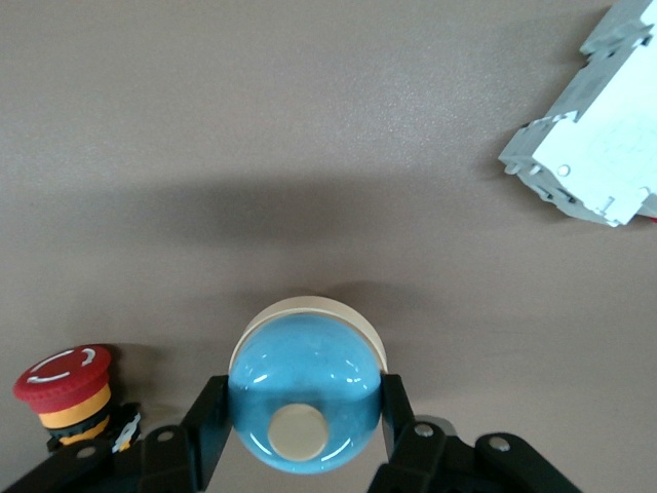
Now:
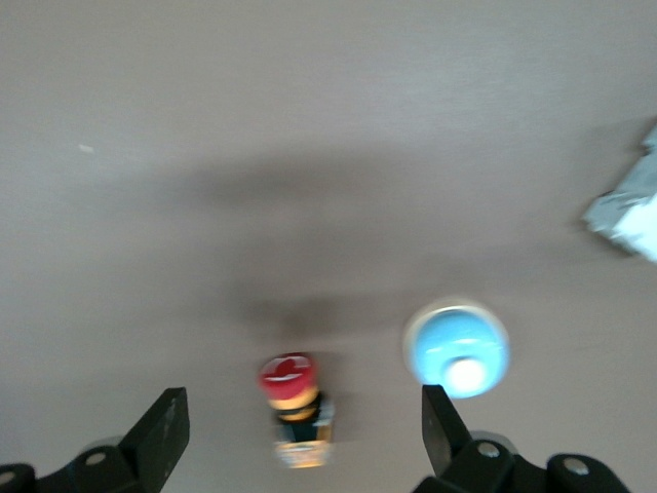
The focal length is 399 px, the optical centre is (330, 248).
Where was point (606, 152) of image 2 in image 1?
[530, 61]
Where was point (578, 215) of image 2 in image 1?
[494, 154]
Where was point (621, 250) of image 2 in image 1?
[552, 210]
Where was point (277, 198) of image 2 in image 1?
[64, 110]
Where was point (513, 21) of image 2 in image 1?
out of view
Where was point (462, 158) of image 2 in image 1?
[326, 60]
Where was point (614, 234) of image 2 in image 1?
[531, 170]
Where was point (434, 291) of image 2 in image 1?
[291, 260]
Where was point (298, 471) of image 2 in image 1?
out of view
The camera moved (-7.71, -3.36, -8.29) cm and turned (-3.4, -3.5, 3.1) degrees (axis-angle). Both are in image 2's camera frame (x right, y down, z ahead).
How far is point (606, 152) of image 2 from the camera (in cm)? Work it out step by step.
Match in image 1: (530, 61)
Lens distortion: small
With the camera's turn undone = (530, 61) rotated by (3.4, 3.5, -3.1) degrees = (557, 12)
Shift in y = 12 - 152 = -140 px
Pixels from centre = 12 - 248 = -236 px
Depth = (focal length × move down - pixels from centre × move ahead) / shift = (399 × (-3.36) - (-236) × (-8.29)) / (-140) = (-1340.64 - 1956.44) / (-140) = -3297.08 / (-140) = 23.6 cm
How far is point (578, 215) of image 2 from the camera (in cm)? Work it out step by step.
Match in image 1: (494, 154)
Lens distortion: small
With the camera's turn undone = (494, 154) rotated by (3.4, 3.5, -3.1) degrees = (520, 116)
Shift in y = 116 - 215 = -99 px
Pixels from centre = 116 - 248 = -132 px
Depth = (focal length × move down - pixels from centre × move ahead) / shift = (399 × (-3.36) - (-132) × (-8.29)) / (-99) = (-1340.64 - 1094.28) / (-99) = -2434.92 / (-99) = 24.6 cm
